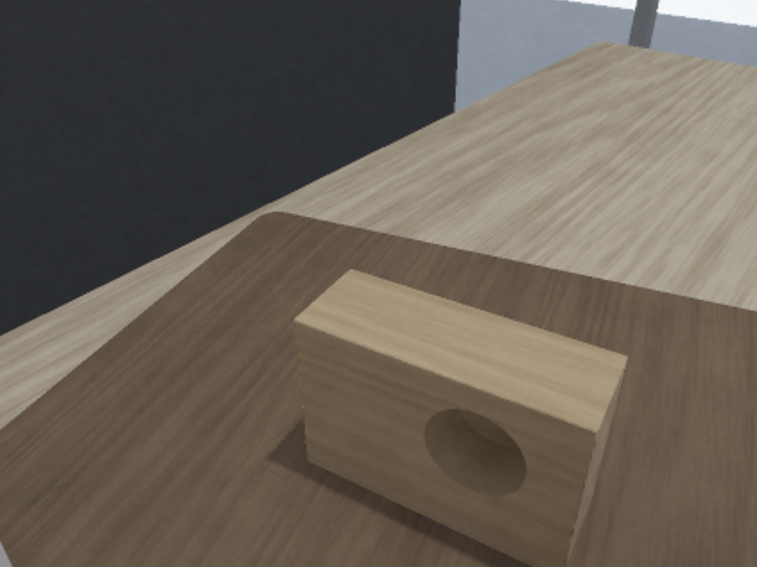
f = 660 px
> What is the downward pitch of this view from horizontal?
34 deg
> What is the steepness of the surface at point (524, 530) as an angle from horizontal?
90 deg
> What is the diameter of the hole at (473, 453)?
1.6 inches
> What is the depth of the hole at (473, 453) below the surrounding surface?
1.1 inches
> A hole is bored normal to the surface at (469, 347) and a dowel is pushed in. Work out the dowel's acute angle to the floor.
90 deg
